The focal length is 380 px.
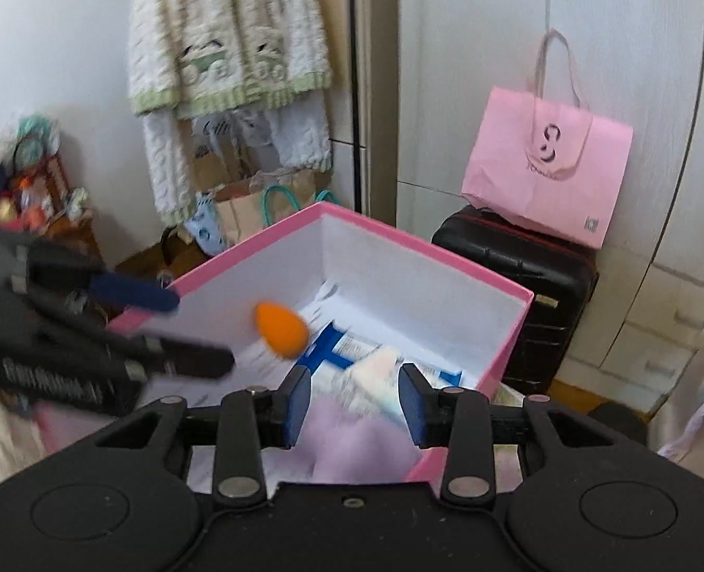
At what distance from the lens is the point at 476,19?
0.672 metres

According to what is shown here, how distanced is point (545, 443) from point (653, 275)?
3.115 feet

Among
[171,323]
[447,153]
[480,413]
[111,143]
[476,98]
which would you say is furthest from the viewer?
[111,143]

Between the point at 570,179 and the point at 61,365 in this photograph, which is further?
the point at 570,179

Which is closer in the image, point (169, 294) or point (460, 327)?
point (169, 294)

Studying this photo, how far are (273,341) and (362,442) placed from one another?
0.404 ft

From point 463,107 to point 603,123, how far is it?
0.334 m

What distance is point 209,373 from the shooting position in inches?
6.58

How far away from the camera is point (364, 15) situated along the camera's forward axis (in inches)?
35.72

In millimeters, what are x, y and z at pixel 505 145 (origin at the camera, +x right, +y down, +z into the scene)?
(309, -284, 709)

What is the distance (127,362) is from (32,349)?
0.040m

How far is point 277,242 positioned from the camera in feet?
1.070

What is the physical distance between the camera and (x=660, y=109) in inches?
21.30

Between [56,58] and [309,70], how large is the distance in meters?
0.926

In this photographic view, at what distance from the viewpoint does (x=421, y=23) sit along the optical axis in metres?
0.746

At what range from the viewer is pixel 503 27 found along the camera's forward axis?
652mm

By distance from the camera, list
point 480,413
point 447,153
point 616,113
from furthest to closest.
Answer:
point 447,153, point 616,113, point 480,413

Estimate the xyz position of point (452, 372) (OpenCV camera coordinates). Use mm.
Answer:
(85, 73, 317)

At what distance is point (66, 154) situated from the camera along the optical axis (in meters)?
1.082

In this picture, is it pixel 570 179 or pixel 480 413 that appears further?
pixel 570 179

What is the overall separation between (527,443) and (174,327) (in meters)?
0.258

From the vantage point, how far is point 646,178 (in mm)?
636

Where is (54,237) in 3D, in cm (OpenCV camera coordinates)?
(-87.9, -14.5, 90.0)
